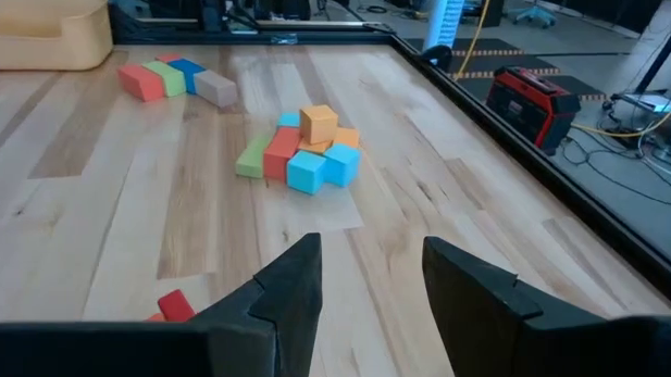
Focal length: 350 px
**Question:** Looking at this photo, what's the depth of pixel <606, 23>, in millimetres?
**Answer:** 4418

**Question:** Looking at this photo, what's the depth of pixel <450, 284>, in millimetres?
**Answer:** 84

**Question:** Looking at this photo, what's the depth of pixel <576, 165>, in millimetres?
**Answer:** 2142

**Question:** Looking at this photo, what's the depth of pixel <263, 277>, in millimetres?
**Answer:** 75

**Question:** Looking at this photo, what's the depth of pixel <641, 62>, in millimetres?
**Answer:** 3599

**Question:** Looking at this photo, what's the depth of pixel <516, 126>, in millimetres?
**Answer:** 2066

